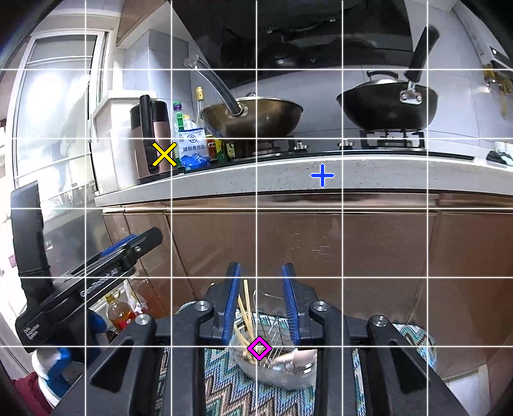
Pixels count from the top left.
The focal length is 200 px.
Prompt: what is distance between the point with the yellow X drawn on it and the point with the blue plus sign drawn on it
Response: 18.9 in.

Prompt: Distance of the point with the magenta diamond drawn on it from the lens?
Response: 10.1 in.

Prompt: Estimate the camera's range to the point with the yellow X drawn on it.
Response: 20.9 in.

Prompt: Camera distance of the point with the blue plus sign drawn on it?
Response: 10.7 in.

